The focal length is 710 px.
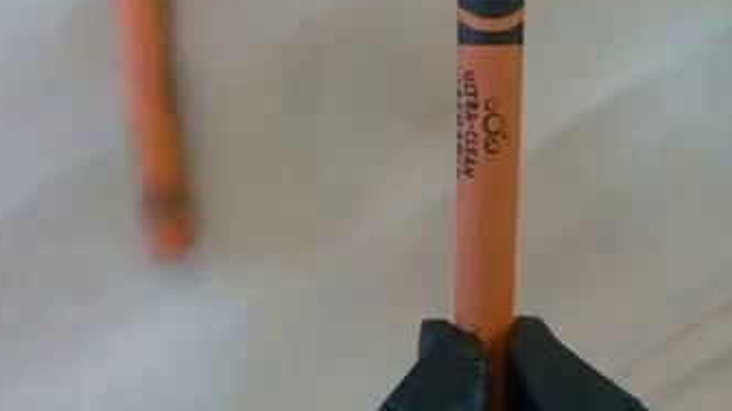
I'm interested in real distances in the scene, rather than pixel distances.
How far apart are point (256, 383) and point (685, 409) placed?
0.10 metres

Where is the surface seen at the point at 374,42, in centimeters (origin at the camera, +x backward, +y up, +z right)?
(-14.4, 3.3, 0.2)

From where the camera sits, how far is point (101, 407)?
0.16 metres

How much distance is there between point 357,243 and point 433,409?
79mm

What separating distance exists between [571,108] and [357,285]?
0.06 metres

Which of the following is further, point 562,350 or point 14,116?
point 14,116

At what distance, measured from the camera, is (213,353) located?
0.15 meters

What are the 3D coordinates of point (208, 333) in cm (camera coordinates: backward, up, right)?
(-15.5, -2.8, -3.3)

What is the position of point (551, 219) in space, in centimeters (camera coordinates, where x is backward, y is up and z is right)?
(-14.8, -0.3, 4.0)

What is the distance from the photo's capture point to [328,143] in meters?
0.15

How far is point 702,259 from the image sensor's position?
148mm

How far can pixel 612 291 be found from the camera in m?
0.15

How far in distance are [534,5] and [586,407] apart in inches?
3.70

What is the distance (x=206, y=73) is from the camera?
0.480 feet

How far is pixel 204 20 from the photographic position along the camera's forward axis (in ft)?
0.47

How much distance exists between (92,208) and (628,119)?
113 mm

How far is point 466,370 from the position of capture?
83 mm

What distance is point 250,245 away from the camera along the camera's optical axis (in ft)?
0.50

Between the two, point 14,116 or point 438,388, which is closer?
point 438,388

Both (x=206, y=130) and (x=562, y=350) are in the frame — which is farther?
(x=206, y=130)
